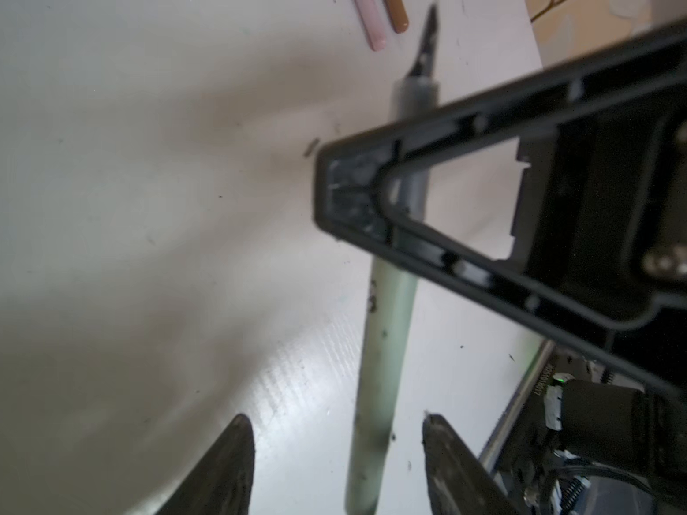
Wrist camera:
**Give me the in-plane correction for aiming the gripper at the brown pen @ (398,19). Write numbers in words.**
four centimetres to the right; fourteen centimetres up

**Which direction and how far sideways to align the fingertips with the pink pen @ (369,19)? Write numbers in words.**
two centimetres to the right

**After going 31 centimetres forward, am I still short of the brown pen @ (398,19)? Reply YES or NO.**
NO

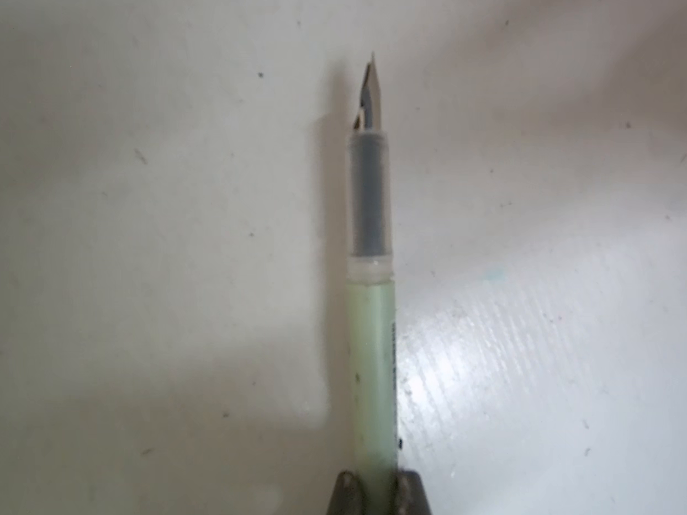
**Give me the in-plane correction for aiming the gripper at the pale green pen @ (370,274). Write numbers in words.**
zero centimetres to the left; five centimetres up

**After going 0.9 centimetres forward, am I still short of the pale green pen @ (370,274)? Reply YES or NO.**
YES

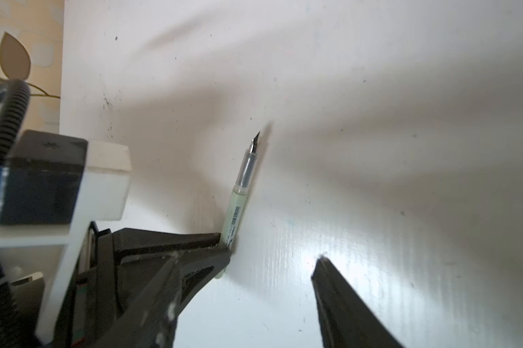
**After going 5 centimetres forward, am I still short of the pale green pen @ (240,190)? Reply YES or NO.**
YES

